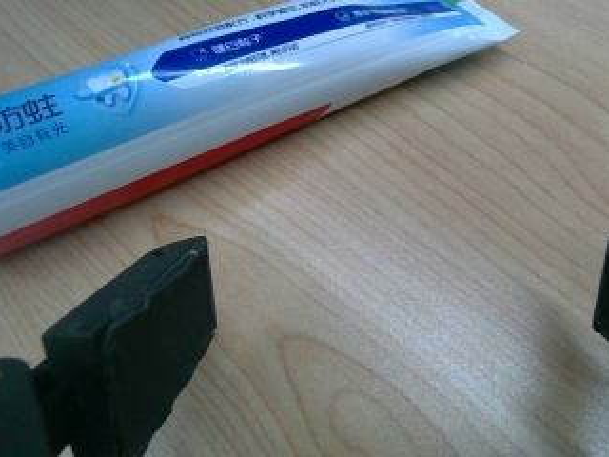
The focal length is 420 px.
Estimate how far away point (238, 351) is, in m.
0.11
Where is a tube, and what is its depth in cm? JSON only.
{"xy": [157, 124], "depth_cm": 11.2}
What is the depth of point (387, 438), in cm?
9.7
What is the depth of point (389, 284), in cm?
11.6
